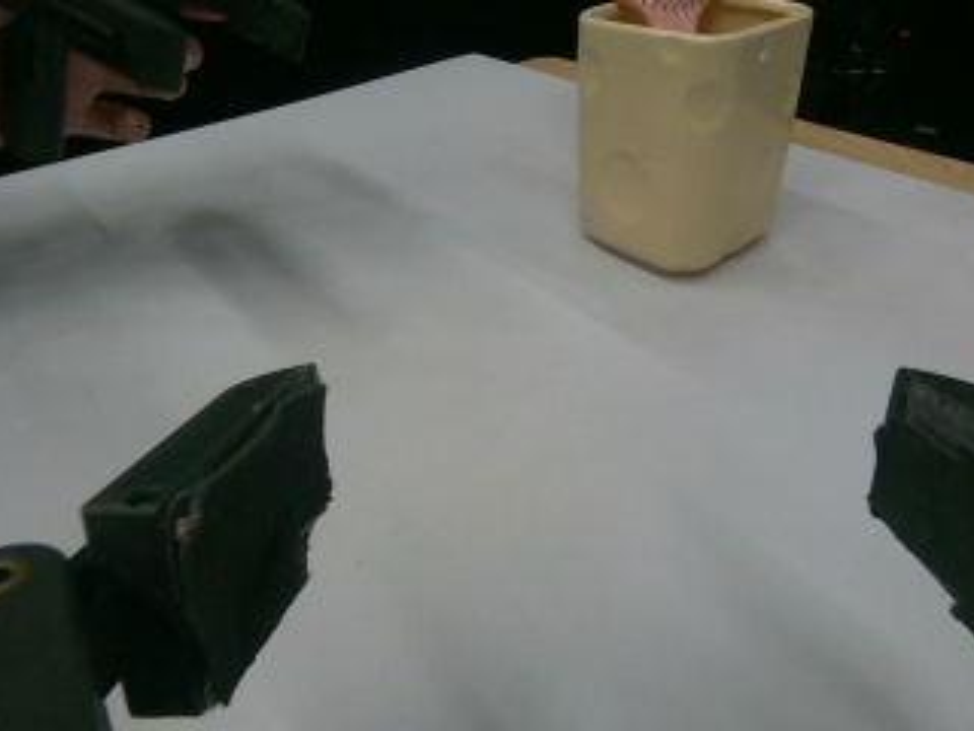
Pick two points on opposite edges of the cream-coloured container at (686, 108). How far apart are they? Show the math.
True size ≈ 9.4 cm
Edge pixels: (579, 135), (786, 135)
Size in the image = 786 - 579 = 207 px
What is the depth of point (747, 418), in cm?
24.5
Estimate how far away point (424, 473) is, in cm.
23.2
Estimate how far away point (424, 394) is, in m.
0.26
